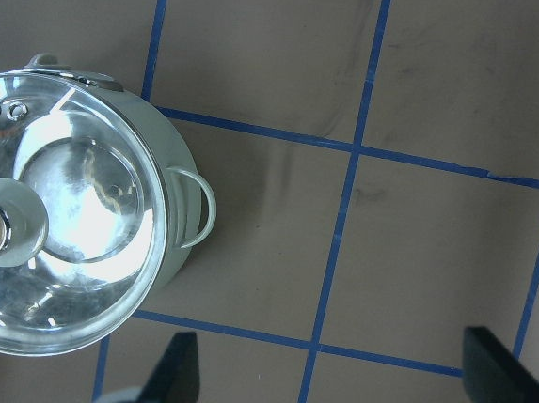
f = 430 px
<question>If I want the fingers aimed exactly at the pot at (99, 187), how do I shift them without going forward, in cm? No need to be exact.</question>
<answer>20 to the left, 3 up</answer>
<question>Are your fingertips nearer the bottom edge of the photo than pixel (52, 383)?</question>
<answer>no</answer>
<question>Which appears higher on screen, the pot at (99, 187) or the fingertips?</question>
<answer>the pot at (99, 187)</answer>
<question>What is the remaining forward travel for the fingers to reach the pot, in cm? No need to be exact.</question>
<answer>26</answer>
